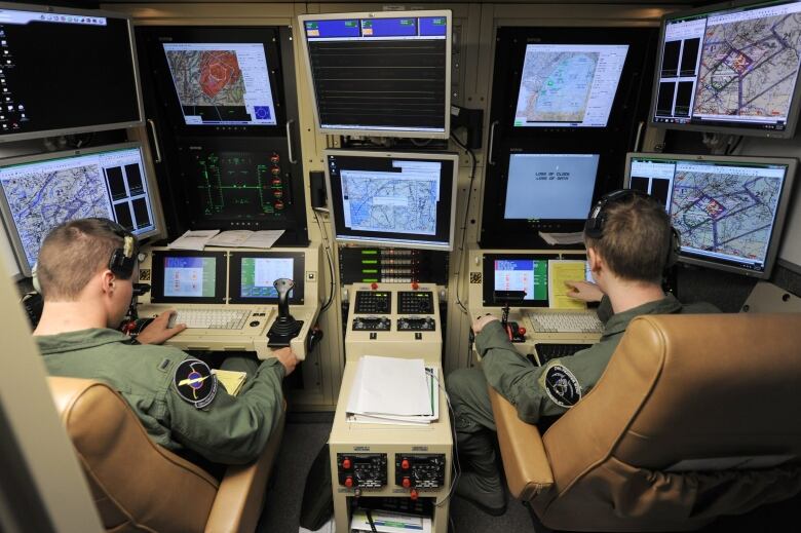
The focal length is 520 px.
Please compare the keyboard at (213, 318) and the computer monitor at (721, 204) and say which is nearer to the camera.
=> the computer monitor
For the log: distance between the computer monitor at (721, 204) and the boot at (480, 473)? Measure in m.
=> about 1.06 meters
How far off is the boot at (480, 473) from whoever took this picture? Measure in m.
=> about 1.66 meters
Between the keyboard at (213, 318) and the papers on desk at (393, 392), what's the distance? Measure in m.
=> about 0.64 meters
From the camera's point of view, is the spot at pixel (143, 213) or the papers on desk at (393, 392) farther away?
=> the spot at pixel (143, 213)
